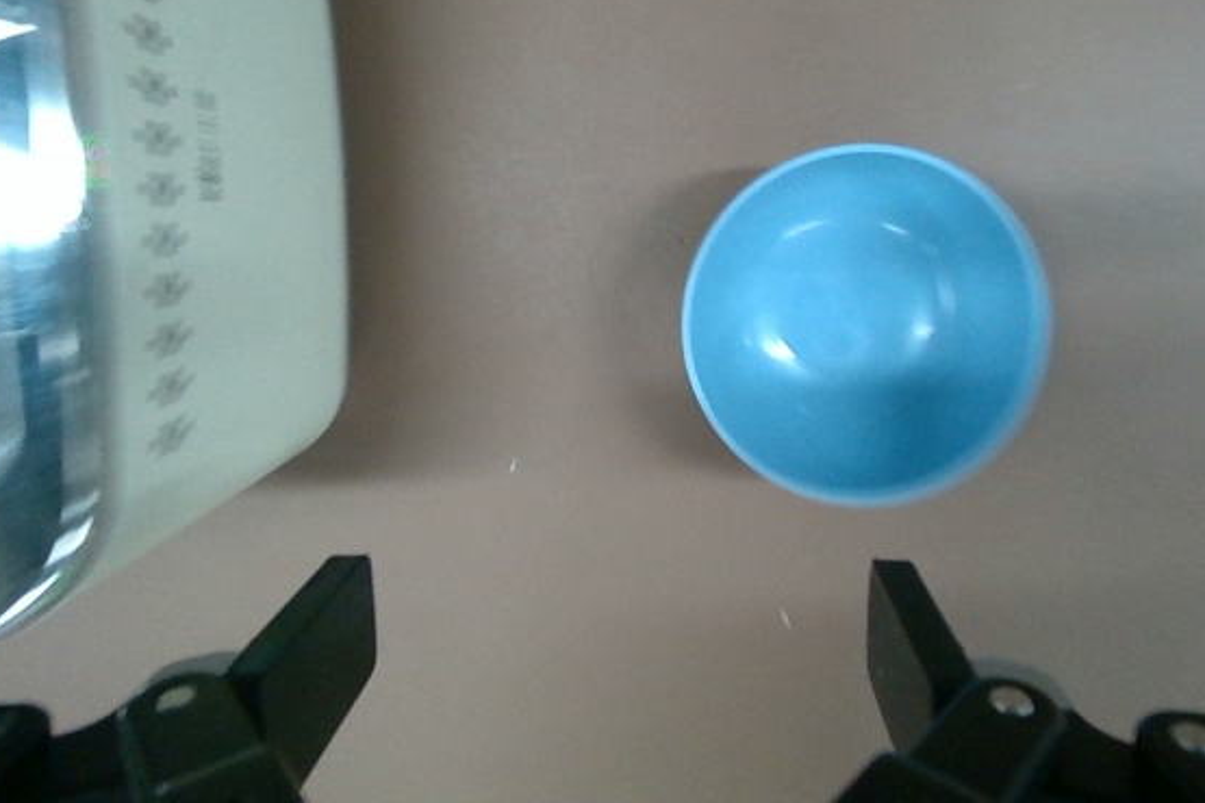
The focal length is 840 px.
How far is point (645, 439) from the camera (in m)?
0.371
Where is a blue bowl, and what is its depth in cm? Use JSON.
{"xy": [867, 315], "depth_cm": 35.2}
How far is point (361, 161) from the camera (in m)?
0.358
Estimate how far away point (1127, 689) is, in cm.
38.2
